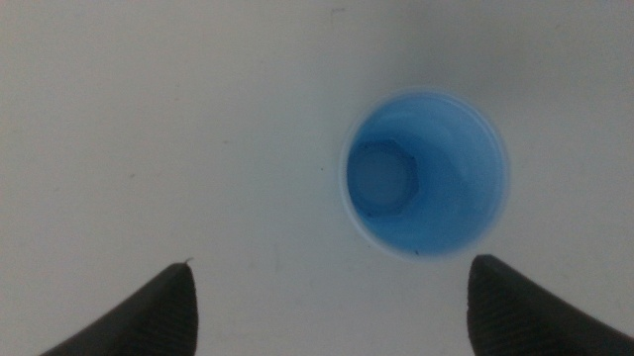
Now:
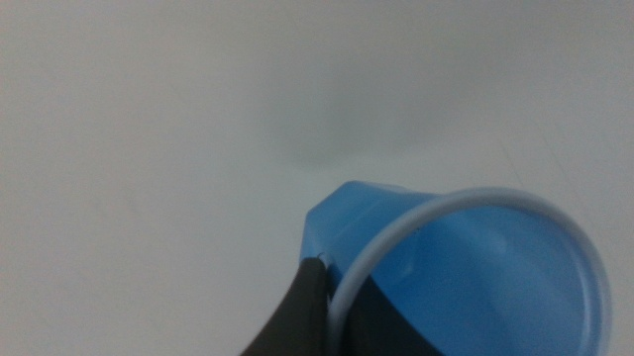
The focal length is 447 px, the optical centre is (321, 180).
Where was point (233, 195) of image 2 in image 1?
[367, 270]
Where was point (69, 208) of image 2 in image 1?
[236, 267]
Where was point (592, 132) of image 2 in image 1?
out of view
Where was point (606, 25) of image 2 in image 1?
out of view
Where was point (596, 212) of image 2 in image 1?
out of view
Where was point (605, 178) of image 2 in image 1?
out of view
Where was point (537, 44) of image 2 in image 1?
out of view
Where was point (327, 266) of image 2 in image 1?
on the gripper
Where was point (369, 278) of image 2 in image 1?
on the gripper
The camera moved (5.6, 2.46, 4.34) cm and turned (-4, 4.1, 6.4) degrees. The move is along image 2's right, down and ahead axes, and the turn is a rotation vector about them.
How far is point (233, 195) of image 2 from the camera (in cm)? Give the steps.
In image 1: (367, 270)
Lens distortion: small
Corrected for the turn = (367, 270) rotated by (4, -4.1, -6.4) degrees = (342, 234)
Parallax in x = 342 - 233 = 109 px
Pixels from centre = 342 - 321 = 21 px
Depth = (focal length * move right - pixels from centre * move ahead) / parallax = (447 * 5.6 - 21 * 4.34) / 109 = (2503.2 - 91.14) / 109 = 2412.06 / 109 = 22.1 cm
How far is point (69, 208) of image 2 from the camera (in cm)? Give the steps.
In image 1: (236, 267)
Lens distortion: small
Corrected for the turn = (236, 267) rotated by (4, -4.1, -6.4) degrees = (212, 247)
Parallax in x = 212 - 69 = 143 px
Pixels from centre = 212 - 321 = -109 px
Depth = (focal length * move right - pixels from centre * move ahead) / parallax = (447 * 5.6 - (-109) * 4.34) / 143 = (2503.2 - (-473.06)) / 143 = 2976.26 / 143 = 20.8 cm
